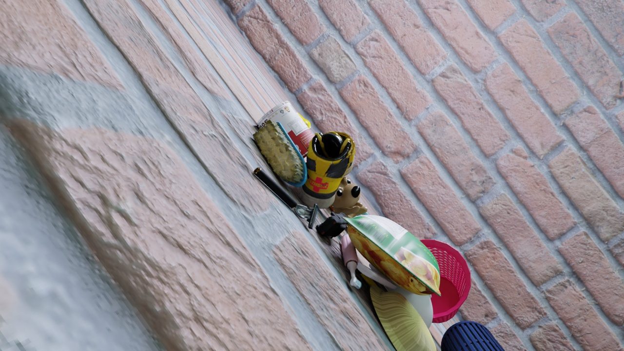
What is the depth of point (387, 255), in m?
0.78
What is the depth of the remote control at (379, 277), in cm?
76.1
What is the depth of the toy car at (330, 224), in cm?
80.6
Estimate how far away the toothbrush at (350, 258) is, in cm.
78.7
